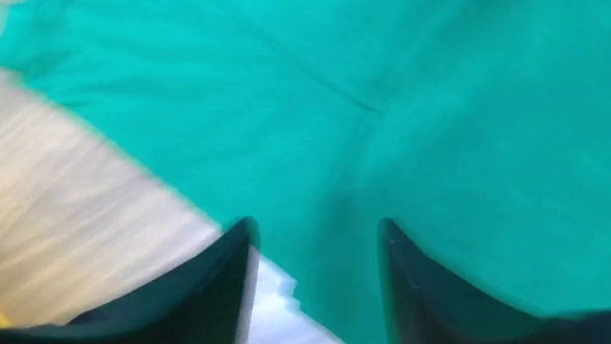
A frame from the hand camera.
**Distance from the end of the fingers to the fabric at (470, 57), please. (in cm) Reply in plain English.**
10 cm in a straight line.

